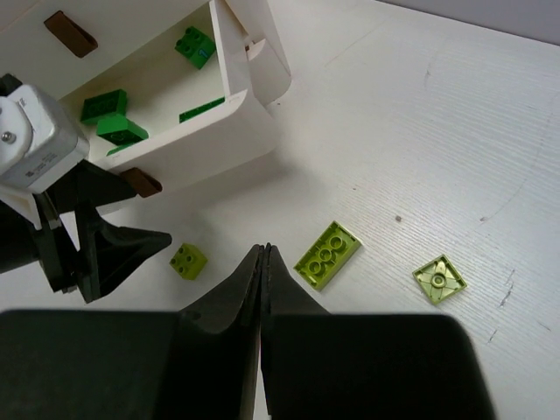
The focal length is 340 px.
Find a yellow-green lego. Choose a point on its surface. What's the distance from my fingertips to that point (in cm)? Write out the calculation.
Where the fingertips would meet: at (265, 253), depth ≈ 14.9 cm
Yellow-green lego: at (187, 262), depth ≈ 40.3 cm
Ahead = object depth - fingertip depth = 40.3 - 14.9 = 25.4 cm
Right of the fingertips ≈ -10.3 cm
Down from the fingertips ≈ 3.9 cm
Straight-line distance = sqrt(ahead^2 + right^2 + down^2) = sqrt(25.4^2 + (-10.3)^2 + 3.9^2) = 27.7 cm
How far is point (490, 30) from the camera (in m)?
0.349
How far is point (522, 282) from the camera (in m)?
0.285
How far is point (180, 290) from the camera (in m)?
0.422
